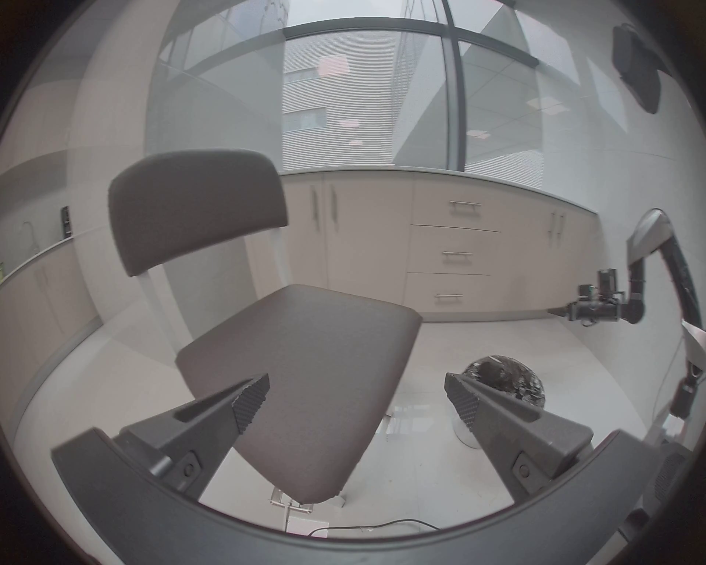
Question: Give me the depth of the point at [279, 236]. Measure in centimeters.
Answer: 49.6cm.

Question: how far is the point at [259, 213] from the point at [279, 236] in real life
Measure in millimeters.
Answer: Close to 102mm.

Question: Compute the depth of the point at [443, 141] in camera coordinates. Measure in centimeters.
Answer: I'd say 103.1cm.

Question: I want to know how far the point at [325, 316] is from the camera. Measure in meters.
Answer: 0.374m or so.

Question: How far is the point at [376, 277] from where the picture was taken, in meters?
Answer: The camera is 0.903m from the point at [376, 277].

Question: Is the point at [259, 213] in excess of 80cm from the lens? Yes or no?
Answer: no

